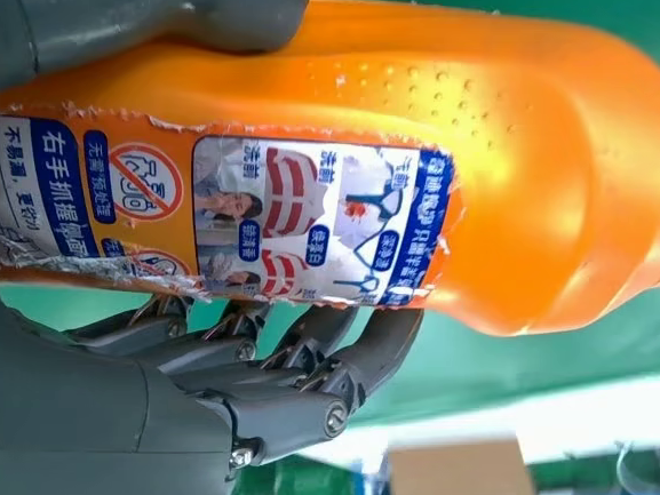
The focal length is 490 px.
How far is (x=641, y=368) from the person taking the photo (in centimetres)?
47.1

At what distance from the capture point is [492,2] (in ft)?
0.543

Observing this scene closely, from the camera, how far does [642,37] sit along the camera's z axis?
18.0cm

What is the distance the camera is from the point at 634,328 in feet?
1.302

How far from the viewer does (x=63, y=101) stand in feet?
0.338

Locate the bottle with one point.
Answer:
[530,164]

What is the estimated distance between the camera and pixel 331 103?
102 mm

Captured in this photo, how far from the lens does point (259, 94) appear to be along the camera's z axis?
0.102 m
